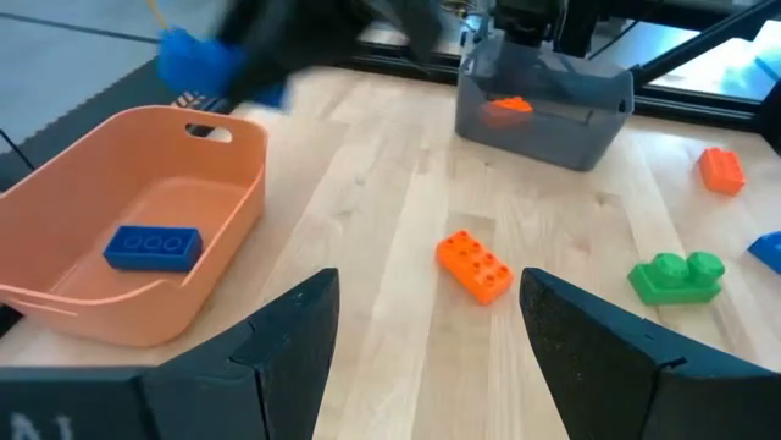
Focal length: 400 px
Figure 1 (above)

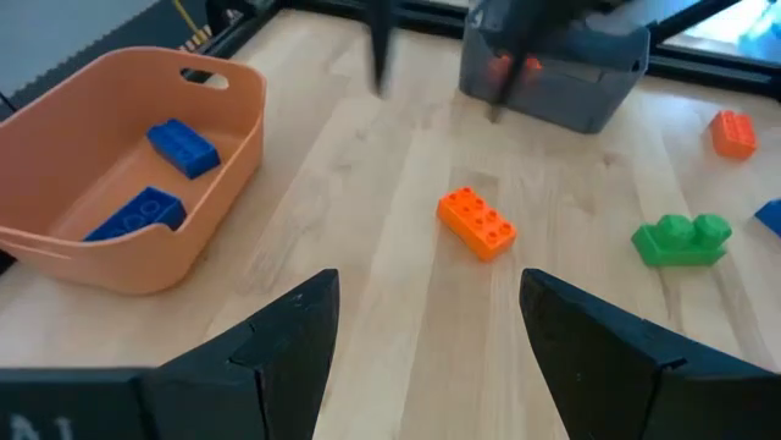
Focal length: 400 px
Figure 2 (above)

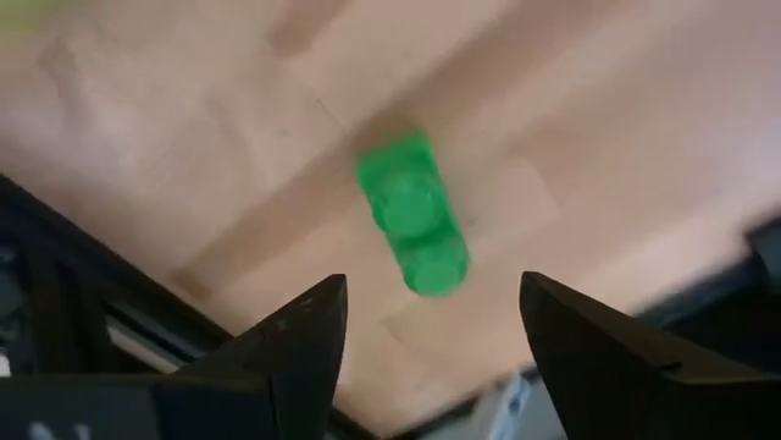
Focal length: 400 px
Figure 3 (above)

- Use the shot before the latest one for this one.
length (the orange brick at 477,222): 6.9 centimeters
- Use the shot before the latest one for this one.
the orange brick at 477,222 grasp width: 3.7 centimeters
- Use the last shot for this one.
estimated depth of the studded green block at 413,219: 15.9 centimeters
